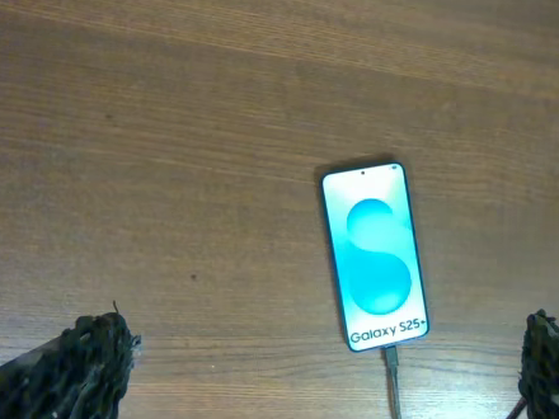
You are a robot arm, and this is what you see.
From fingertips to the phone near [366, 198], what's the distance?
Answer: Roughly 26.7 centimeters
